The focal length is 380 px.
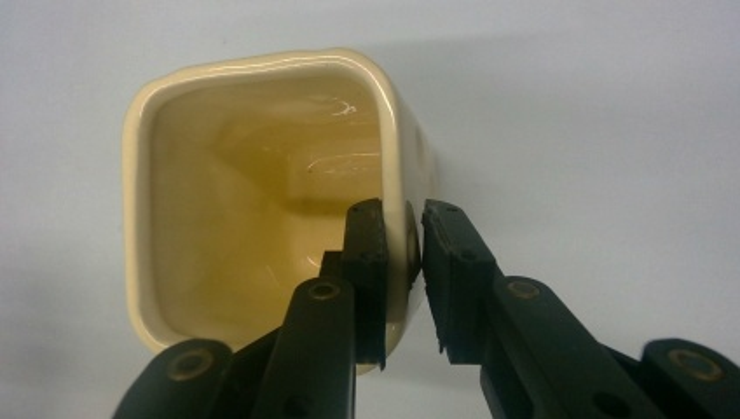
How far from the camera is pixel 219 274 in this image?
14.2cm

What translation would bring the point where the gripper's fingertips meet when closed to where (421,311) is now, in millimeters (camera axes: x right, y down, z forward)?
(18, 46, 83)

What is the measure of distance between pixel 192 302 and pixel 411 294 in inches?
2.82

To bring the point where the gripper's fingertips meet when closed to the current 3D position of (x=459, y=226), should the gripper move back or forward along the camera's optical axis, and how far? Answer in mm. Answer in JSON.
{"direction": "back", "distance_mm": 23}

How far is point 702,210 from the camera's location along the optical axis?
0.164 metres

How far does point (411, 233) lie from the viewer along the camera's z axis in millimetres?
94

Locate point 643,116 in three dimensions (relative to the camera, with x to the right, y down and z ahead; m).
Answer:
(0.124, -0.042, 0.170)

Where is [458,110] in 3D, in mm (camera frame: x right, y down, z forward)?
(45, -50, 192)

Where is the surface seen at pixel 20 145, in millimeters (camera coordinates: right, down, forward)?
(-252, -46, 271)

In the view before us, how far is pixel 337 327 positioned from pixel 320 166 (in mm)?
129

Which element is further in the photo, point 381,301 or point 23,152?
point 23,152

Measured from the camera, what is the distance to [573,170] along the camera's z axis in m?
0.178

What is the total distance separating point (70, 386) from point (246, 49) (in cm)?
25.5

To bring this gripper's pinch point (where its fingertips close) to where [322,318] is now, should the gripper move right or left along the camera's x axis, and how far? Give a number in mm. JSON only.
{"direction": "left", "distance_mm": 17}

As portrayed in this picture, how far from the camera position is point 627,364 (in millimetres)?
60

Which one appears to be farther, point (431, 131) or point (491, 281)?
point (431, 131)

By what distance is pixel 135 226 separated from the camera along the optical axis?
3.81 inches

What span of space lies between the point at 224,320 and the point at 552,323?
0.350 feet

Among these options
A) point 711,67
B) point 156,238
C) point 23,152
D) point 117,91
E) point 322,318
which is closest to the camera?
point 322,318

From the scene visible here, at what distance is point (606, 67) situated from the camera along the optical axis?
6.85 inches

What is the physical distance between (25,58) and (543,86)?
13.61 inches

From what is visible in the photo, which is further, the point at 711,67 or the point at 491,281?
the point at 711,67

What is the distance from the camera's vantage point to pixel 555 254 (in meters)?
0.180

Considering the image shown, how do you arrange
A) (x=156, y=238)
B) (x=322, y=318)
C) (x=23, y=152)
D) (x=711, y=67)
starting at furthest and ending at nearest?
(x=23, y=152) → (x=711, y=67) → (x=156, y=238) → (x=322, y=318)

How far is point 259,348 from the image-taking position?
0.206 ft

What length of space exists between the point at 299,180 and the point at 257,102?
0.074m

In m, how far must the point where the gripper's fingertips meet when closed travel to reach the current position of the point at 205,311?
0.069
